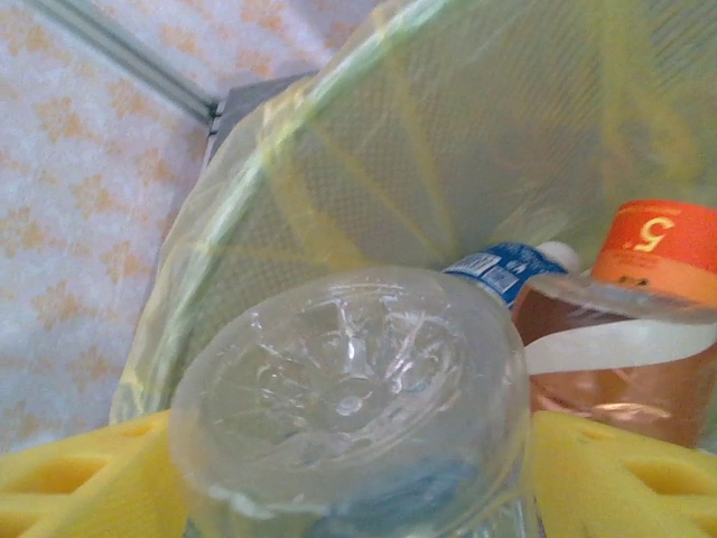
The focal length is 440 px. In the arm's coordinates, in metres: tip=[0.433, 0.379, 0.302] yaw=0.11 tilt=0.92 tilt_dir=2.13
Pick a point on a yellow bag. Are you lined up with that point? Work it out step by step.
Yellow bag: at (466, 123)
Where the gripper would land if lowered straight down: (364, 430)
Gap right in the image ~ 0.018 m
Gap up in the image ~ 0.098 m
Image right, in the arm's axes = (cos(yaw), sin(yaw)) = (cos(0.11), sin(0.11)) = (0.994, 0.110)
Image up, in the arm's axes = (-sin(yaw), cos(yaw)) = (-0.110, 0.994)
Move = gap right * image right + gap up * image up = 0.018 * (0.994, 0.110) + 0.098 * (-0.110, 0.994) = (0.007, 0.099) m
Target = tip + move = (0.433, 0.379) + (0.007, 0.099) = (0.440, 0.478) m
Length of the move = sqrt(0.007**2 + 0.099**2) = 0.099 m
Lined up (within 0.02 m)? 0.099 >= 0.02, so no
